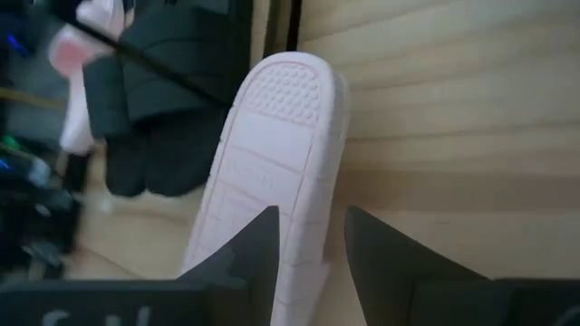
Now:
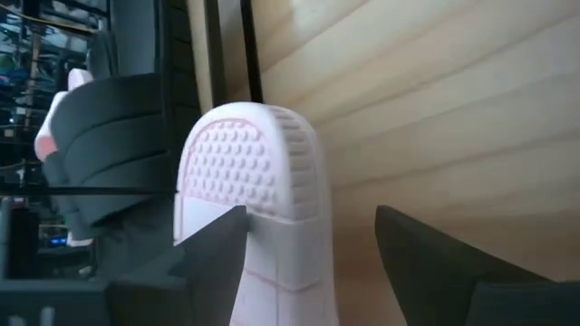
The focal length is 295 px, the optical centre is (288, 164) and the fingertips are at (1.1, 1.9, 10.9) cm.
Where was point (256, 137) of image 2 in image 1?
[312, 77]
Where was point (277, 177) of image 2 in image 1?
[322, 105]
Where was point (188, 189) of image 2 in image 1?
[244, 105]
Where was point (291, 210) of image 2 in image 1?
[327, 127]
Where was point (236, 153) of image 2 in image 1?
[294, 86]
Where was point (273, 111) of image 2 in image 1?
[329, 63]
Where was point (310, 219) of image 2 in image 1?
[336, 136]
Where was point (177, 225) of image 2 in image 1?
[226, 129]
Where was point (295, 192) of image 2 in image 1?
[332, 117]
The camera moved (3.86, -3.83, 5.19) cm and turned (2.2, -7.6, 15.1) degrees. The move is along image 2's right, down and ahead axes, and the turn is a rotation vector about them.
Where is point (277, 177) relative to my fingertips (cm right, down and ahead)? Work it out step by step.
Same point in image 1: (322, 105)
Lens distortion: small
Without the rotation = (322, 105) rotated by (-2.2, 7.6, -15.1) degrees = (346, 103)
Parallax in y = 103 − 177 = -74 px
Pixels from centre = 103 − 164 = -61 px
Depth = (focal length × move down − pixels from centre × move ahead) ÷ parallax = (295 × (-3.83) − (-61) × 5.19) ÷ (-74) = (-1129.85 − (-316.59)) ÷ (-74) = -813.26 ÷ (-74) = 11.0 cm
Right of the camera = (x − centre x) × depth ÷ focal length = (277 − 288) × 11.0 ÷ 295 = -0.4 cm
Down from the camera = (y − centre y) × depth ÷ focal length = (177 − 164) × 11.0 ÷ 295 = 0.5 cm
From the fingertips = (right, down, depth) − fingertips = (-0.4, 0.5, 11.0) − (1.1, 1.9, 10.9) = (-1.5, -1.4, 0.1) cm
Between the fingers? maybe
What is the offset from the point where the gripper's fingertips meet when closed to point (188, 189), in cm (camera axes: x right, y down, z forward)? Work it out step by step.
Same point in image 1: (244, 105)
Lens distortion: small
Without the rotation = (244, 105) rotated by (-2.2, 7.6, -15.1) degrees = (271, 125)
Parallax in x = 271 − 188 = 83 px
Pixels from centre = 271 − 288 = -17 px
Depth = (focal length × move right − pixels from centre × move ahead) ÷ parallax = (295 × 3.86 − (-17) × 5.19) ÷ 83 = (1138.7 − (-88.23)) ÷ 83 = 1226.93 ÷ 83 = 14.8 cm
Right of the camera = (x − centre x) × depth ÷ focal length = (188 − 288) × 14.8 ÷ 295 = -5.0 cm
Down from the camera = (y − centre y) × depth ÷ focal length = (189 − 164) × 14.8 ÷ 295 = 1.3 cm
From the fingertips = (right, down, depth) − fingertips = (-5.0, 1.3, 14.8) − (1.1, 1.9, 10.9) = (-6.1, -0.6, 3.9) cm
Between the fingers? no
